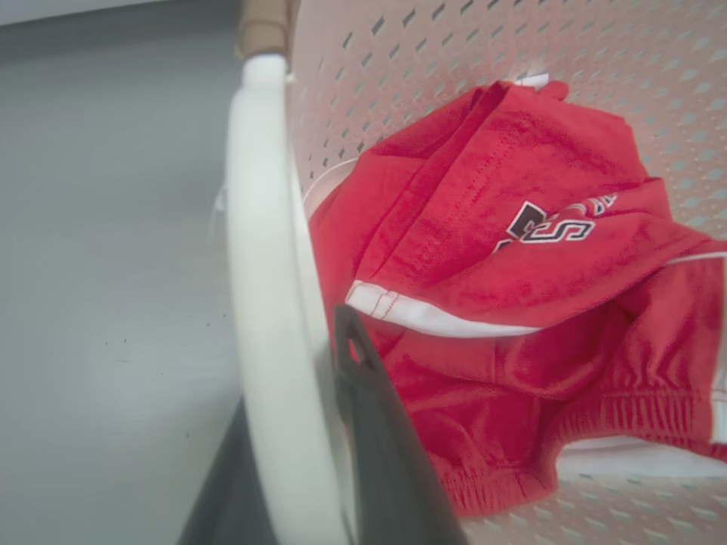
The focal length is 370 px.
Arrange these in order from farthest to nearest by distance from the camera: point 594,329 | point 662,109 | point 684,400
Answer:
point 662,109, point 594,329, point 684,400

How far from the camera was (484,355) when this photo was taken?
174mm

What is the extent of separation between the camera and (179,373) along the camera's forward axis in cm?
19.1

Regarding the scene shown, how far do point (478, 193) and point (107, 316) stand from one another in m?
0.198

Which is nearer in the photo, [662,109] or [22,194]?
[22,194]

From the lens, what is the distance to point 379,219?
192mm

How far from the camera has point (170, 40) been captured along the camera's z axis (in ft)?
0.670

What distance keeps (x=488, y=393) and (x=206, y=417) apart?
147 mm

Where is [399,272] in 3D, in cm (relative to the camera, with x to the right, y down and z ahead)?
(1.7, 0.0, 17.9)

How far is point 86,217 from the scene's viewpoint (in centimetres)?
18.4

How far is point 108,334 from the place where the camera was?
0.182 metres

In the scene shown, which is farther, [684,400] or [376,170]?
[376,170]

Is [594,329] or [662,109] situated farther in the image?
[662,109]

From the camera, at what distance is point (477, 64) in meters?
0.183

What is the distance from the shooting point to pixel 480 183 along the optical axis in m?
0.178

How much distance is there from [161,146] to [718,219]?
330 millimetres

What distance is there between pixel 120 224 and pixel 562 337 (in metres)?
0.226

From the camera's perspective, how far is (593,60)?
0.676ft

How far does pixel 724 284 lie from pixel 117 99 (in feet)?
0.964

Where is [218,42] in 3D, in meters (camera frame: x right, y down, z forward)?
(-0.085, -0.135, 0.213)

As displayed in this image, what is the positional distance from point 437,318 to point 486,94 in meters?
0.109

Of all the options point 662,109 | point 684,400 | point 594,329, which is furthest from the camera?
point 662,109

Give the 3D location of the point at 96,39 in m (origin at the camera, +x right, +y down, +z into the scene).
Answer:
(-0.147, -0.130, 0.192)
